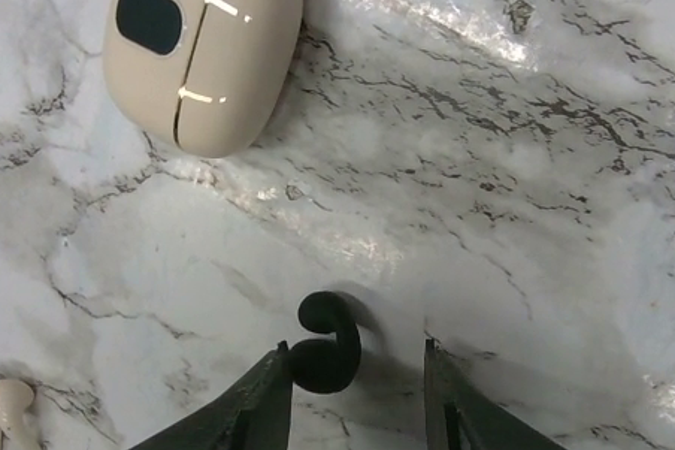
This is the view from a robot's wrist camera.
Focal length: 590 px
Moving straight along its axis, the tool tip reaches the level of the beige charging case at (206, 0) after 0.05 meters.
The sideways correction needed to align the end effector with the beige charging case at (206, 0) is 0.03 meters left.
